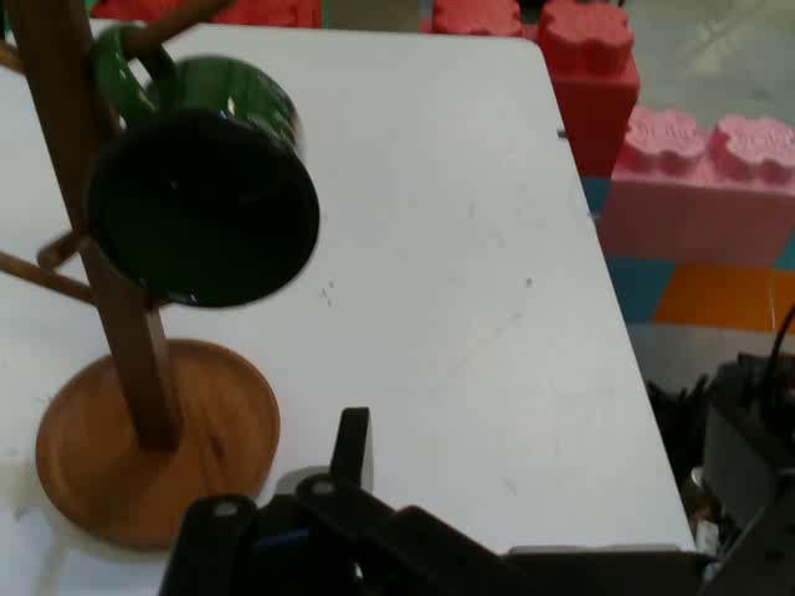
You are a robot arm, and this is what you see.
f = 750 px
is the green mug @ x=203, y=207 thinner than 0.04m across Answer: no
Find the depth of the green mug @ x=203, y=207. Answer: About 34.5cm from the camera.
